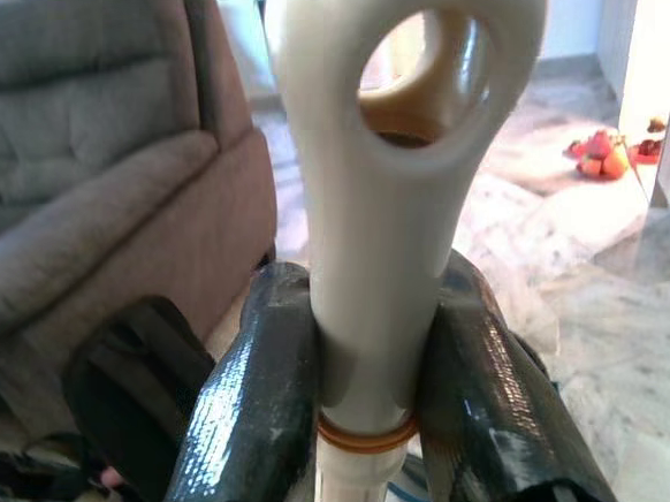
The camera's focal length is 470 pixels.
The spot at (x=550, y=252) is further than the white broom handle at (x=383, y=213) by how much?
1: 305.9 cm
2: 133.3 cm
3: 202.0 cm
4: 463.3 cm
2
For this image, determine the depth of the spot at (x=59, y=479).
1: 344.0 cm
2: 171.7 cm
3: 85.7 cm
3
If I'm looking through this camera, how far away is the spot at (x=606, y=411)?
1: 153.7 cm
2: 94.1 cm
3: 57.6 cm
2
How much distance separates the camera from the spot at (x=593, y=411)?
1: 803.1 cm
2: 94.6 cm
3: 393.7 cm
4: 193.0 cm
2
